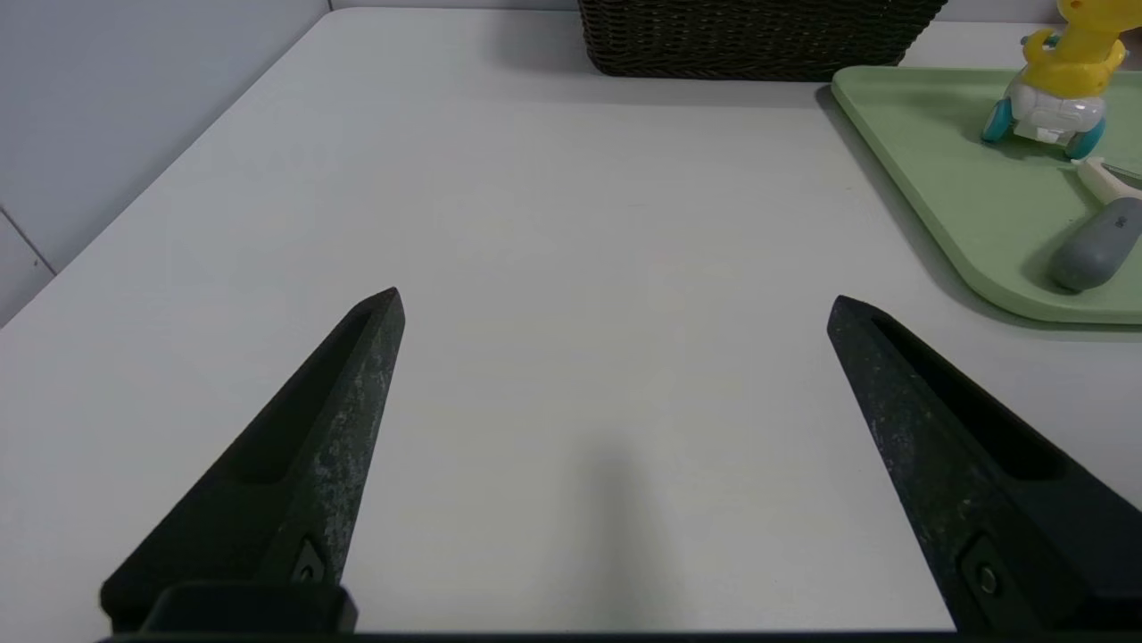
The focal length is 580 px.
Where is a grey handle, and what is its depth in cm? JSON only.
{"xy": [1088, 260], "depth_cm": 25.3}
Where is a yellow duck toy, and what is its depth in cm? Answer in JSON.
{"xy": [1053, 105], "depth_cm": 33.6}
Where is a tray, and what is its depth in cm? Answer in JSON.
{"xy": [1001, 199], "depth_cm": 32.0}
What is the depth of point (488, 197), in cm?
31.9
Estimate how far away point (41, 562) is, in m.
0.17
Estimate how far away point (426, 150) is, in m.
0.36
